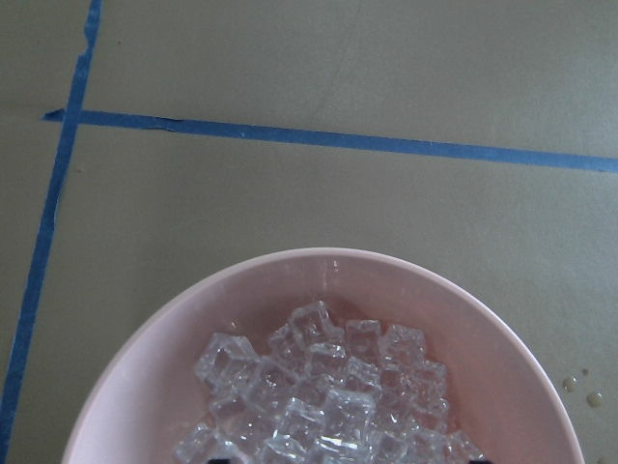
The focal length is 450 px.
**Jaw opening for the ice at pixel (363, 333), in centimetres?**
1.7 cm

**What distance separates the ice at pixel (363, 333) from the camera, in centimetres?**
24.3 cm

